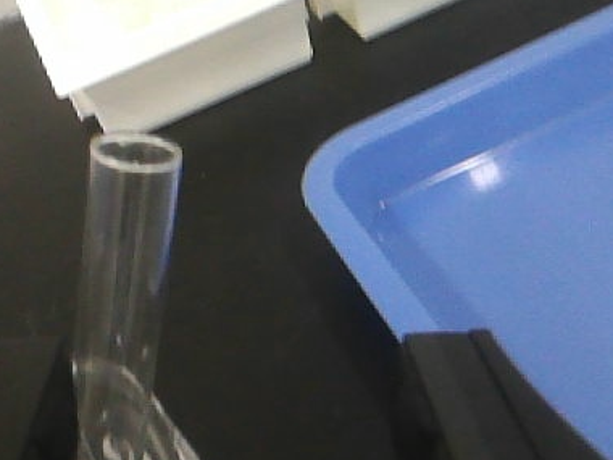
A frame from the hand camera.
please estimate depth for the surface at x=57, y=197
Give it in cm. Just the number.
42.5

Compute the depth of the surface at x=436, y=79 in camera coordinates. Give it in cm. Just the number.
41.7

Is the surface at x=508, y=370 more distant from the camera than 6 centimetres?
Yes.

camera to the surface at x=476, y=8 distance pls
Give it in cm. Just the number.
45.7

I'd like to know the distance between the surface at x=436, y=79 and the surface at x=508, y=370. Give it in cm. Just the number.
32.8

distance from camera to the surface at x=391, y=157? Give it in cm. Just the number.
34.8

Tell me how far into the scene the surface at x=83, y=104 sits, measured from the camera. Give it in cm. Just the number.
46.2

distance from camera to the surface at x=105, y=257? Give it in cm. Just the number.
16.0

